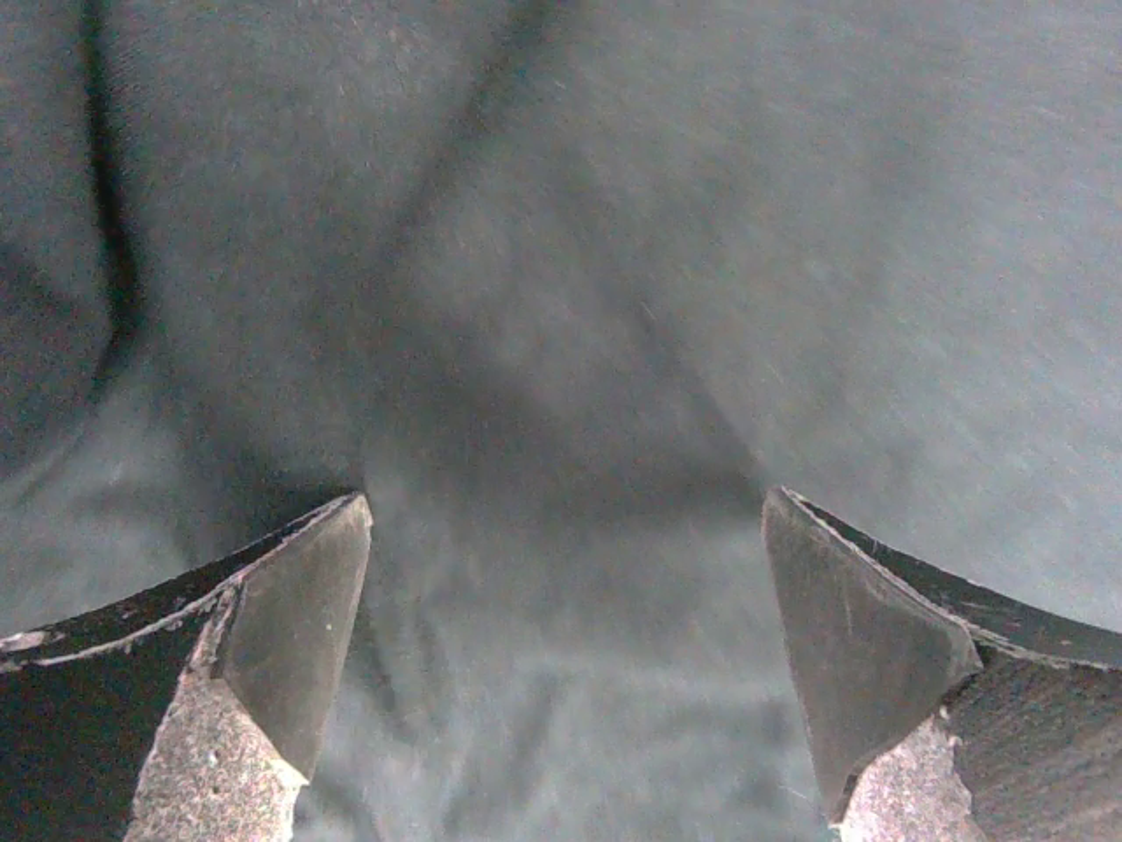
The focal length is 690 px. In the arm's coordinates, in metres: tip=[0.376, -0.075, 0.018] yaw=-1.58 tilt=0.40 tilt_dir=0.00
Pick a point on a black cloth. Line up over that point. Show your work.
Black cloth: at (551, 276)
Going straight down, the gripper lands at: (563, 503)
Error right in the image ≈ -0.001 m
Error up in the image ≈ 0.051 m
Image right, in the arm's axes = (cos(yaw), sin(yaw)) = (cos(-1.58), sin(-1.58)) = (-0.009, -1.000)
Image up, in the arm's axes = (-sin(yaw), cos(yaw)) = (1.000, -0.009)
Move = error right × image right + error up × image up = -0.001 × (-0.009, -1.000) + 0.051 × (1.000, -0.009) = (0.051, 0.001) m
Goal = tip + move = (0.376, -0.075) + (0.051, 0.001) = (0.427, -0.074) m
Distance to move = √(0.051² + 0.001²) = 0.051 m
Already lined up (within 0.02 m)? 0.051 ≥ 0.02, so no
